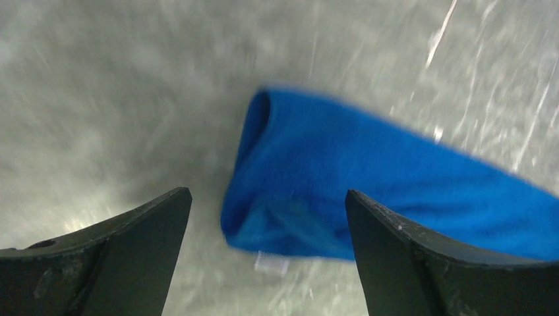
How far from the camera would you say pixel (157, 113) is?
A) 16.1 centimetres
B) 9.8 centimetres
A)
What's the distance from my viewpoint to pixel (139, 49)?
A) 15.0 centimetres
B) 9.0 centimetres
A)
Is pixel (149, 271) nearer the camera than pixel (335, 73) is?
A) Yes
B) No
A)
What's the camera's distance to pixel (459, 81)?
A) 7.8 centimetres
B) 25.5 centimetres
C) 14.1 centimetres
D) 45.9 centimetres
B)
I'm checking: pixel (335, 227) further than 60 centimetres from the camera?
A) No
B) Yes
A)
At what distance from the camera does pixel (39, 217) appear?
A) 15.0 centimetres
B) 1.7 centimetres
C) 3.4 centimetres
D) 7.2 centimetres
A)
Can you measure pixel (157, 113) to pixel (459, 81)?
A) 67.4 centimetres
B) 41.4 centimetres
C) 109.8 centimetres
D) 25.4 centimetres
D)
